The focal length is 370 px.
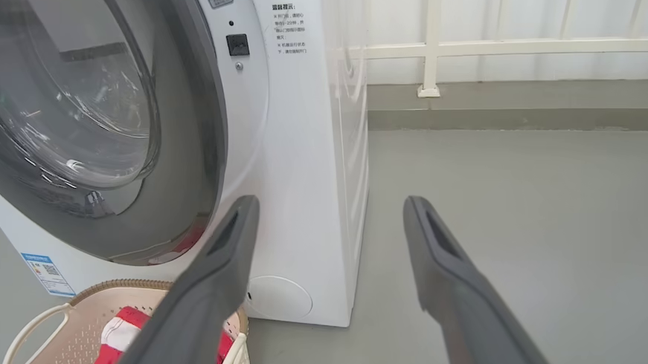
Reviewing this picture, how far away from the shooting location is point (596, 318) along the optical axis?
56.9 cm

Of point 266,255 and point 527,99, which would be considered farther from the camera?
point 527,99

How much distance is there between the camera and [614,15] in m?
1.060

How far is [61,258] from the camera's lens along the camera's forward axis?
59.6cm

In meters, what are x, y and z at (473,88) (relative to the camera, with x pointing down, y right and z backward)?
(-0.312, 0.499, -1.223)

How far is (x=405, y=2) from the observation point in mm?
1112

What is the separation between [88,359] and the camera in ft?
1.689

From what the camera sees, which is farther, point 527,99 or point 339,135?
point 527,99

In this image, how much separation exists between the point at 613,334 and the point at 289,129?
1.878 feet

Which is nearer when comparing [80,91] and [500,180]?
[80,91]

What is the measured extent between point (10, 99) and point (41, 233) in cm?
22.7

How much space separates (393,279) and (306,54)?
465 millimetres

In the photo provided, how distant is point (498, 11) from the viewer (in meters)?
1.094

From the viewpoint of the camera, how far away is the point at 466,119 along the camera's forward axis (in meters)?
1.116

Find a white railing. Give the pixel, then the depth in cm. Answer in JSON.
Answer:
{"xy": [431, 47], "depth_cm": 113.7}

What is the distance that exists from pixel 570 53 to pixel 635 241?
0.724 metres

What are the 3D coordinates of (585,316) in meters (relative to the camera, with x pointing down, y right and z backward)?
(0.213, 0.411, -0.573)

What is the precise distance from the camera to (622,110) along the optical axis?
1021 mm
